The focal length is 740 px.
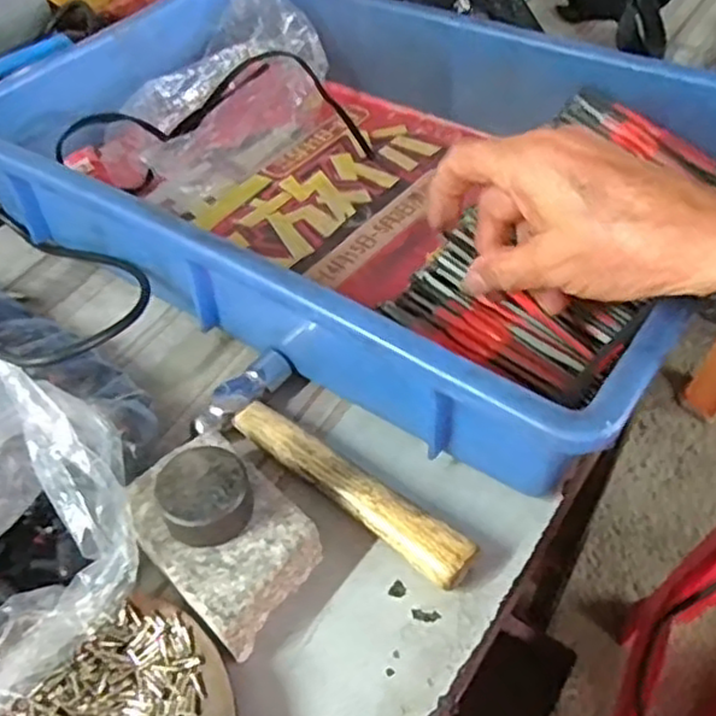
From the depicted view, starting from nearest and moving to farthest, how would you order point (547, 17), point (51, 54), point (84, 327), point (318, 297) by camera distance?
point (318, 297)
point (84, 327)
point (51, 54)
point (547, 17)

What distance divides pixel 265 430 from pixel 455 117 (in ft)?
1.024

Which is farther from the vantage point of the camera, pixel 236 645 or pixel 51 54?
pixel 51 54

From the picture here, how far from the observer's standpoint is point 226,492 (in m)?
0.294

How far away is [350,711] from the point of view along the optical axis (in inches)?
11.16

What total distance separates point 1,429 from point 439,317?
213 millimetres

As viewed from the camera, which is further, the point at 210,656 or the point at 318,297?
the point at 318,297

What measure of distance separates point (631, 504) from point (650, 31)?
67.7 cm

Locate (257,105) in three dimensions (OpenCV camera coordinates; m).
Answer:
(-0.076, -0.188, 0.558)

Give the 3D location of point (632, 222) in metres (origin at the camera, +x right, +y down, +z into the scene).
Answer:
(0.103, -0.051, 0.289)

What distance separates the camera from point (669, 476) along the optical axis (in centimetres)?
112.9

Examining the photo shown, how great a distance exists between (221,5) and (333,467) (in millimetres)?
433

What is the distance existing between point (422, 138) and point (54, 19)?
1.041 ft

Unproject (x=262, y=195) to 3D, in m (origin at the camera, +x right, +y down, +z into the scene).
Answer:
(-0.066, -0.111, 0.512)

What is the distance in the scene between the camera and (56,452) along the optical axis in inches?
11.86

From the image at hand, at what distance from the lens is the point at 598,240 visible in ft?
0.972

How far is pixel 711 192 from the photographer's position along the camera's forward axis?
288mm

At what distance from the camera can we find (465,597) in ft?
1.034

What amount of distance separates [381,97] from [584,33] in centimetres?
23.1

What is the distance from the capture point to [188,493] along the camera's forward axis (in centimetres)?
29.5

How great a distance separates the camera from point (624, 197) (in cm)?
29.0

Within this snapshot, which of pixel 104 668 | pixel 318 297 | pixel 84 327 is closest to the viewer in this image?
pixel 104 668
